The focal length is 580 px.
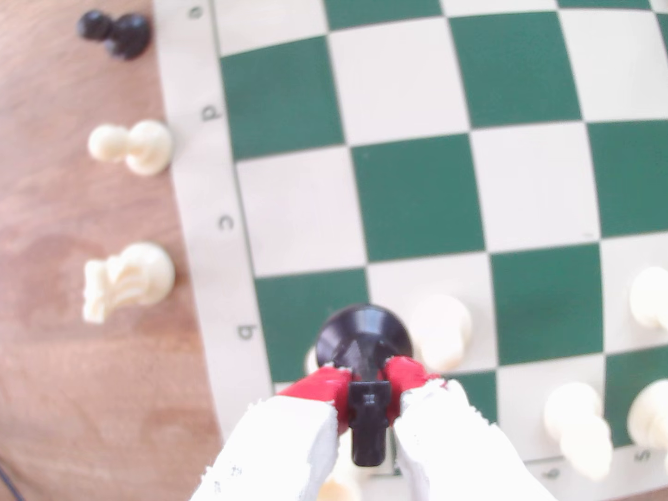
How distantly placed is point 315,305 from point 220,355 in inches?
1.51

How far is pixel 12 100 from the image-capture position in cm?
19.2

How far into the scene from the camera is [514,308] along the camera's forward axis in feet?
0.550

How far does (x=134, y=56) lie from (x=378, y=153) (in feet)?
0.303

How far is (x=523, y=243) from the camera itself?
6.49 inches

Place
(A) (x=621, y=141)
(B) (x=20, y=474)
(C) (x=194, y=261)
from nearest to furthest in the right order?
(A) (x=621, y=141), (C) (x=194, y=261), (B) (x=20, y=474)

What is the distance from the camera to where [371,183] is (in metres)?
0.171

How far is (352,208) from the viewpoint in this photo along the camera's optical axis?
173mm

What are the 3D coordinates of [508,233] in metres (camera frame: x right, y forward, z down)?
(0.052, 0.165, -0.005)

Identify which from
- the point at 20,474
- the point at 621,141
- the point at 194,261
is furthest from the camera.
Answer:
the point at 20,474

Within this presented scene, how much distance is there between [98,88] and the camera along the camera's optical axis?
0.184 metres

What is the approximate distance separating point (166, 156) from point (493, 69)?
10.7 cm

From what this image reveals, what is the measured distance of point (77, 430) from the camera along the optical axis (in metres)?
0.208

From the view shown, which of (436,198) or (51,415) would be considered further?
(51,415)

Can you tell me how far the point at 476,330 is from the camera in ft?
0.561

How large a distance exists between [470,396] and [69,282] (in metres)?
0.150

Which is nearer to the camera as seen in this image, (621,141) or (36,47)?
(621,141)

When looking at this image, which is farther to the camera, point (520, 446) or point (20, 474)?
point (20, 474)

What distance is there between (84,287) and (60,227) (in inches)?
0.99

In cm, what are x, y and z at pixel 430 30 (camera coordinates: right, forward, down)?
(2.9, 16.1, -6.7)

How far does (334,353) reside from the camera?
12.4 centimetres

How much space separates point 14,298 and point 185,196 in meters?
0.096

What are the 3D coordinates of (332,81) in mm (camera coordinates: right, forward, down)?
(0, 169, -52)
